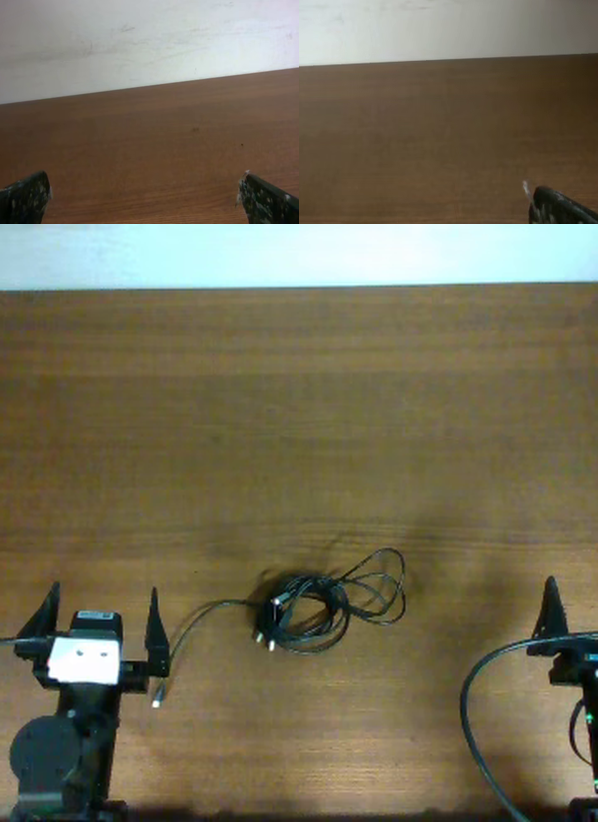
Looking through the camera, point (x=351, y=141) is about 37.7 centimeters away.
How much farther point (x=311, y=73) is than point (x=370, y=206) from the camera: 25.3 centimeters.
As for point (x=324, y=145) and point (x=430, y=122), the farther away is point (x=430, y=122).
